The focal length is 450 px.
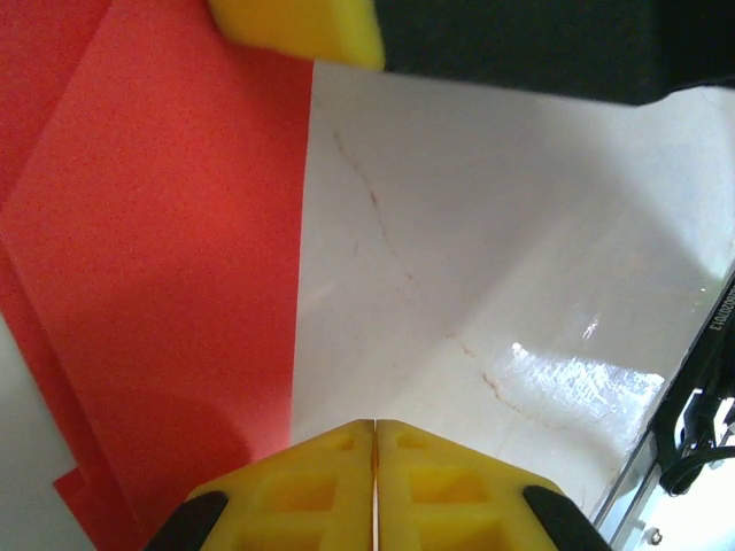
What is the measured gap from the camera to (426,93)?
0.365 feet

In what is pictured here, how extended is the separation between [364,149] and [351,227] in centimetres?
1.8

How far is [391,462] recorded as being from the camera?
72 millimetres

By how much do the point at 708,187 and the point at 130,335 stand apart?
288mm

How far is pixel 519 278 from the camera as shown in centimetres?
14.7

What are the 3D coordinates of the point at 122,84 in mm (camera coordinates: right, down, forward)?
(-39, -31, 72)

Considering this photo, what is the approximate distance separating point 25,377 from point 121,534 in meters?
0.034

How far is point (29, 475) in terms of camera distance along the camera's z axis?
72mm

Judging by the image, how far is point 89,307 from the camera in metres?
0.073

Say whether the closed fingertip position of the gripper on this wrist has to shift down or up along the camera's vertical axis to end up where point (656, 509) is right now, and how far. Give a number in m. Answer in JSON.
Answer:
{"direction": "down", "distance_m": 0.105}

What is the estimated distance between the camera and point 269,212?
9.0cm

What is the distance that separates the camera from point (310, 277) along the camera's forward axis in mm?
99

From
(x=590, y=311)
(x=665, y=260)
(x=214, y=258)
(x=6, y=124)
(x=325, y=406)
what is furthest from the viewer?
(x=665, y=260)

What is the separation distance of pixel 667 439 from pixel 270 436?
25.0cm

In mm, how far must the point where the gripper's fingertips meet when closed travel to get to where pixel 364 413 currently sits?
22

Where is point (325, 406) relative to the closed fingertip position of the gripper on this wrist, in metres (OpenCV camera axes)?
(-0.012, -0.004, 0.013)

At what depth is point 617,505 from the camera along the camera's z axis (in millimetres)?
232

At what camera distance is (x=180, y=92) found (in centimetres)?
7.7

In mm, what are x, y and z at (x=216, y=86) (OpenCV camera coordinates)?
(-27, -34, 81)

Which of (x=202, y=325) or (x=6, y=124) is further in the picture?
(x=202, y=325)

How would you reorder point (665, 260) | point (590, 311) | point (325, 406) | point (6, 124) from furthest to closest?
point (665, 260) → point (590, 311) → point (325, 406) → point (6, 124)

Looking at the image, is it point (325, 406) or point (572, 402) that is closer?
point (325, 406)

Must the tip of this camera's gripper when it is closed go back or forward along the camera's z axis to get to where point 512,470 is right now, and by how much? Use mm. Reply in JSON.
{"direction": "back", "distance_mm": 24}

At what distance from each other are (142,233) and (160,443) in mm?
39

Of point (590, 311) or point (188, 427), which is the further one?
point (590, 311)

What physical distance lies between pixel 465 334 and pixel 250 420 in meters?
0.068

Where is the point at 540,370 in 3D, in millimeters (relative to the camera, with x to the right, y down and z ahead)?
(63, 35, 165)
